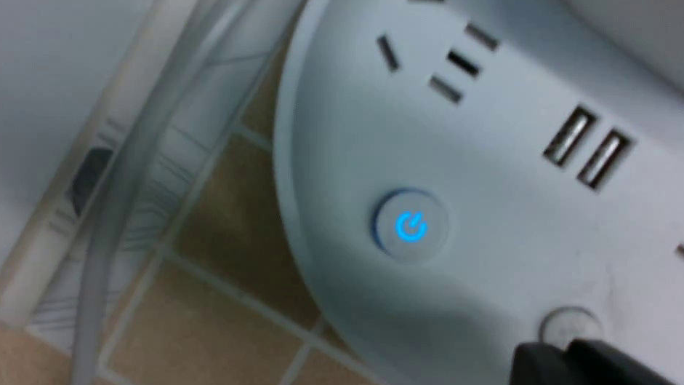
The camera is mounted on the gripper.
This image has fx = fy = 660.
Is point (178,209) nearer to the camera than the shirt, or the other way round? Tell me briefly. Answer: The camera can't see the shirt from here.
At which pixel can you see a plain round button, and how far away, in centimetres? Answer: (569,324), 14.3 cm
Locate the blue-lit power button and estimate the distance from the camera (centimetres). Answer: (410,226), 14.2 cm
